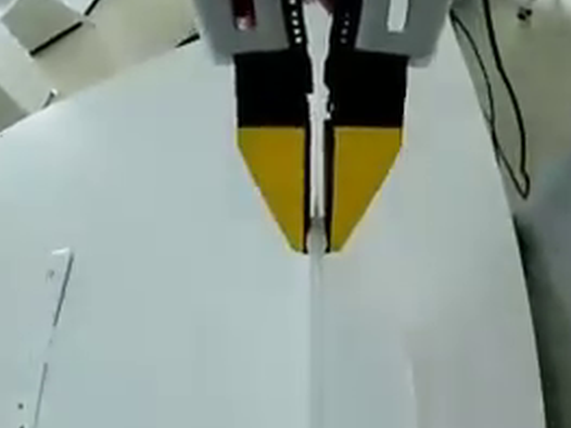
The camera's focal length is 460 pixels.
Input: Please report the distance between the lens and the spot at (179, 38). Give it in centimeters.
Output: Estimated at 249.7 centimeters.
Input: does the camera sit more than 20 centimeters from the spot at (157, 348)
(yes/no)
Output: yes
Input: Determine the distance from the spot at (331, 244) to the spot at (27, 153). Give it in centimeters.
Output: 93.9 centimeters or so.
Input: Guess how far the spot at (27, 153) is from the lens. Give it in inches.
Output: 34.6 inches or so.
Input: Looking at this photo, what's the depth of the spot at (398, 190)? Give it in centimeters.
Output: 46.9 centimeters.
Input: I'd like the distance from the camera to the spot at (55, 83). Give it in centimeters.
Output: About 296.2 centimeters.
